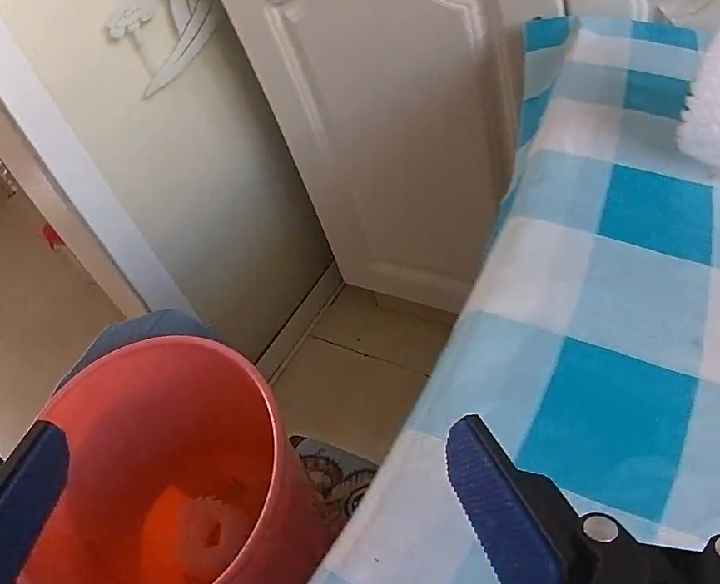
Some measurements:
- Say the depth of the checked cloth near column 643, row 319. A rough figure will do. Reply in plain English.
- The checked cloth near column 643, row 319 has a depth from the camera of 7 in.
- Which one's nearer, point column 206, row 152 or the cupboard doors near column 384, row 111? Reply in plain English.
- Of the cupboard doors near column 384, row 111 and point column 206, row 152, the one nearer the lens is the cupboard doors near column 384, row 111.
- What's the camera depth reading for point column 62, row 406? A rough figure will do. Reply in plain English.
- The depth of point column 62, row 406 is 13 in.
- Where along the depth axis is point column 663, row 131, counting from the camera? A rough figure will do. Reply in plain English.
- Point column 663, row 131 lies at roughly 10 in from the camera.
